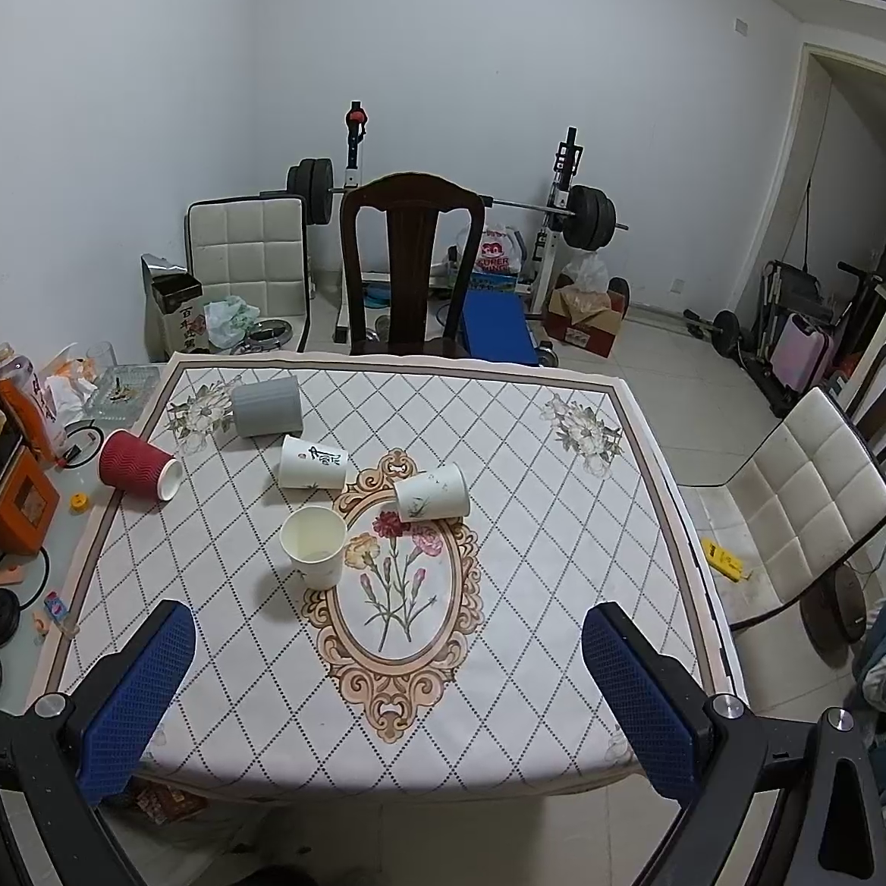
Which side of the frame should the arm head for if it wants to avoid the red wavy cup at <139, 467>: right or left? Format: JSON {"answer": "right"}
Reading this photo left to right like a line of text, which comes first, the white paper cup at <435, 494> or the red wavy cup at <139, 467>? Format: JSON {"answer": "the red wavy cup"}
